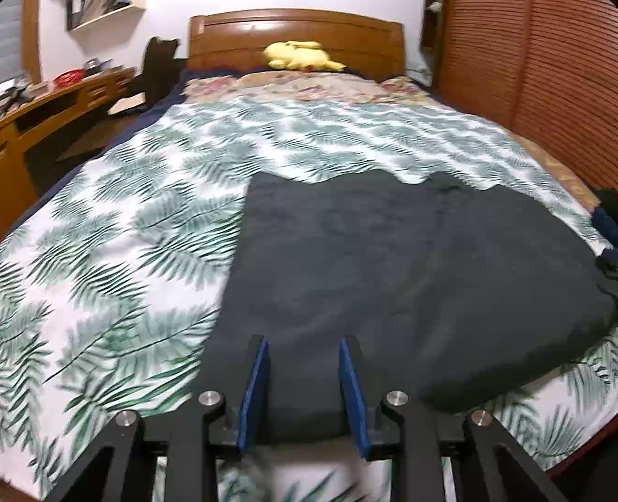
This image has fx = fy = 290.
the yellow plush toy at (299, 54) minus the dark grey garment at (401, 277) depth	1.185 m
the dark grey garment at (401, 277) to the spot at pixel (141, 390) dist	0.208 m
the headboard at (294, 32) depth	1.455 m
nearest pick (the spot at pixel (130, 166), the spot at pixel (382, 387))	The spot at pixel (382, 387)
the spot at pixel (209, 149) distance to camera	0.526 m
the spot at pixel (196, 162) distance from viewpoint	0.473 m
